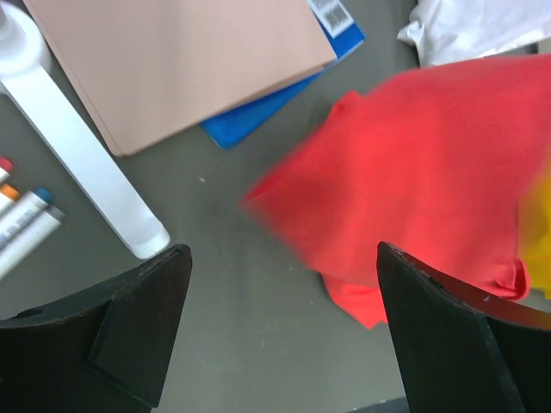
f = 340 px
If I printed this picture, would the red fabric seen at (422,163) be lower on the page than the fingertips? no
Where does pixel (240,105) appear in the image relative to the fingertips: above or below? above
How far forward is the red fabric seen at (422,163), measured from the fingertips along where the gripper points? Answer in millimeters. 42 mm
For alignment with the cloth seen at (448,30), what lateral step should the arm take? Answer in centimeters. right: 19.9 cm
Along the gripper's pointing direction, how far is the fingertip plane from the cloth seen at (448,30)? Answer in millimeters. 340 mm
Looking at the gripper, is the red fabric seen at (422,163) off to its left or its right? right
